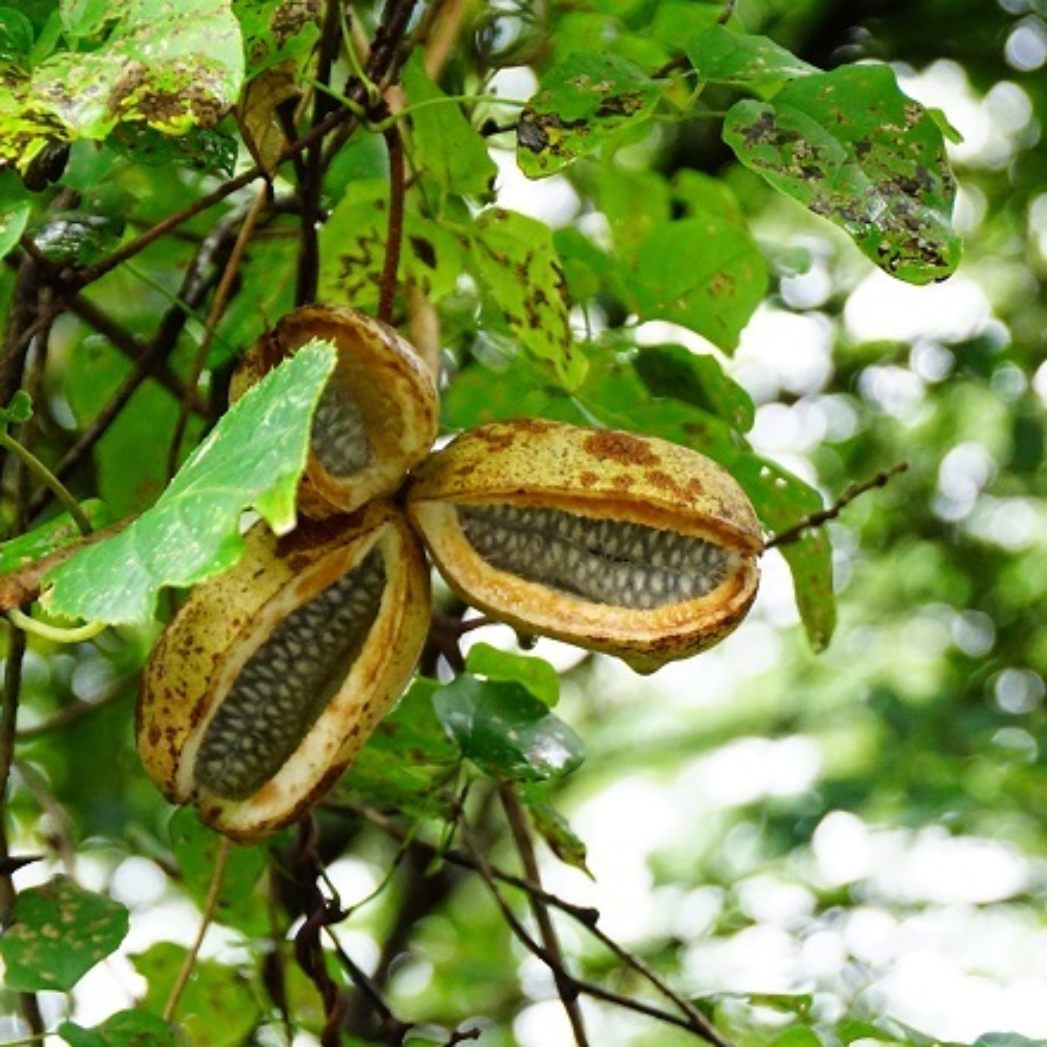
true length of the open brown pod at [593, 538] - 8 cm
real length of the gray seed cluster at [593, 555] - 6 cm
depth reading for the green leaf at [203, 500] - 54 cm
width (the gray seed cluster at [593, 555]) - 2 cm
gripper opening for the open brown pod at [593, 538] - 5 cm
viewer distance to the gray seed cluster at [593, 555] - 67 cm
